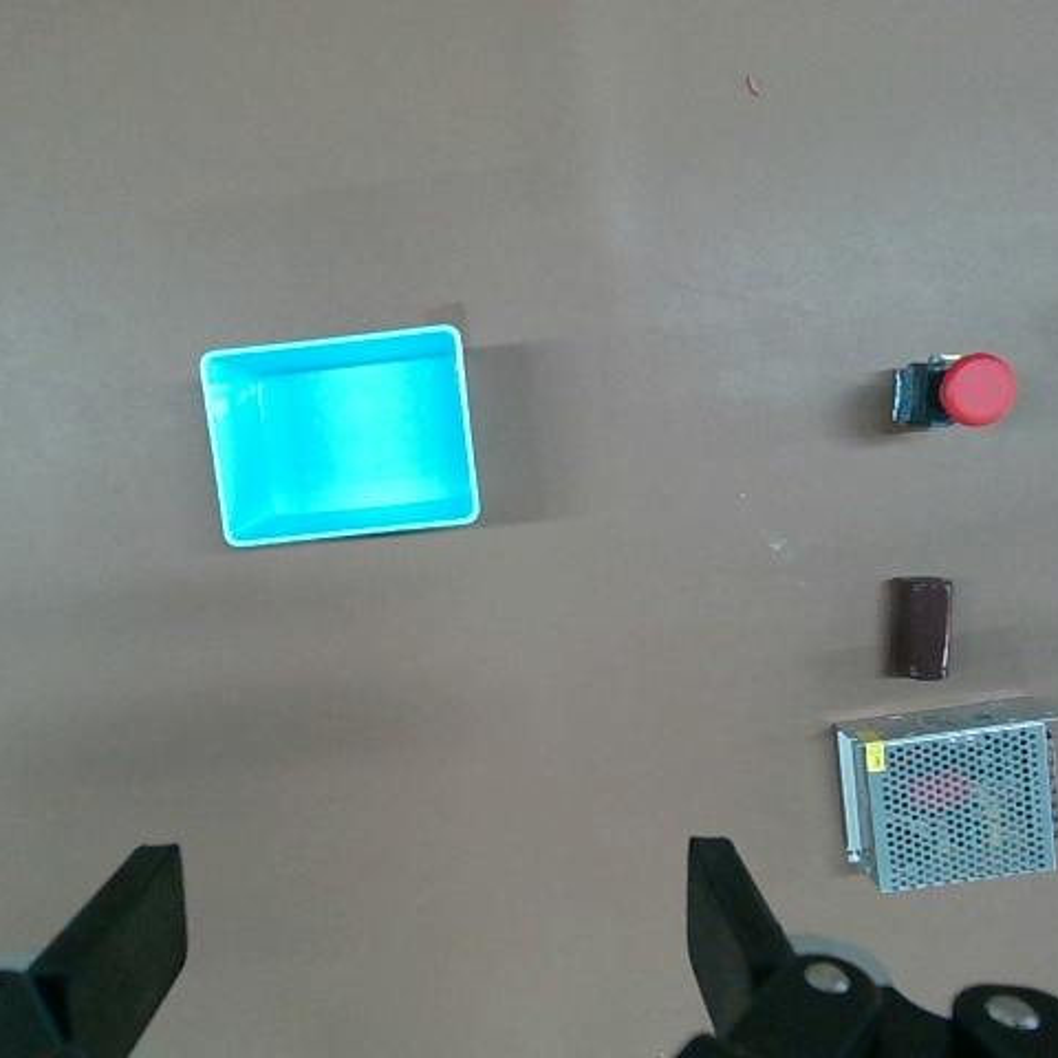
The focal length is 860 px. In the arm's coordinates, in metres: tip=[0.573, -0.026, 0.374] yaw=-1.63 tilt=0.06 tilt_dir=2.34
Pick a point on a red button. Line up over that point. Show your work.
Red button: at (979, 384)
Where the gripper would land: (504, 554)
Offset right in the image ≈ 0.255 m
Offset up in the image ≈ 0.098 m
Image right, in the arm's axes = (cos(yaw), sin(yaw)) = (cos(-1.63), sin(-1.63)) = (-0.059, -0.998)
Image up, in the arm's axes = (-sin(yaw), cos(yaw)) = (0.998, -0.059)
Move = offset right * image right + offset up * image up = 0.255 * (-0.059, -0.998) + 0.098 * (0.998, -0.059) = (0.083, -0.260) m
Goal = tip + move = (0.573, -0.026) + (0.083, -0.260) = (0.656, -0.286) m
Length of the move = sqrt(0.083^2 + (-0.260)^2) = 0.273 m
Lined up already (within 0.02 m)? 0.273 >= 0.02, so no
